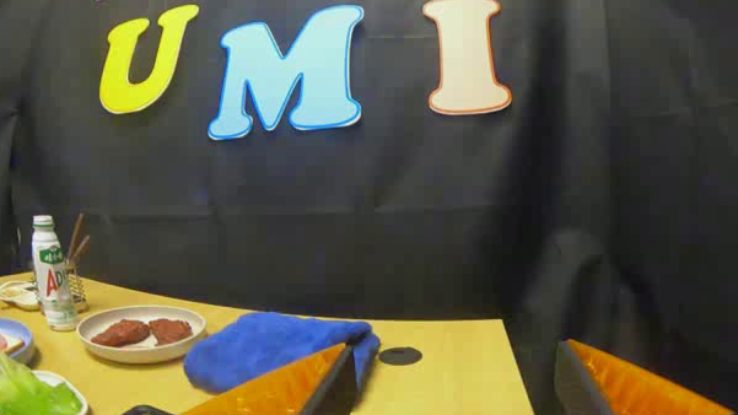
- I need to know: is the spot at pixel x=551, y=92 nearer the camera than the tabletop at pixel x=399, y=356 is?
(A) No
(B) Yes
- A
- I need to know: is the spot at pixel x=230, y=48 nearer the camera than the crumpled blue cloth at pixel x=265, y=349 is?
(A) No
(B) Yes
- A
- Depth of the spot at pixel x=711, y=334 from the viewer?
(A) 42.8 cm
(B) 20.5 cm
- A
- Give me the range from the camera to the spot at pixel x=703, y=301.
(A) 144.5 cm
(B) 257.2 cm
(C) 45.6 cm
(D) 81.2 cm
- C
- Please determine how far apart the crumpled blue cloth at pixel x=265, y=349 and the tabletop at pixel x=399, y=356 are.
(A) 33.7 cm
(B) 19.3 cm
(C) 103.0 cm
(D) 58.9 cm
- B
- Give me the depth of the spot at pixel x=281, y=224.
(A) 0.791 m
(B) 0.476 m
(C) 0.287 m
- A
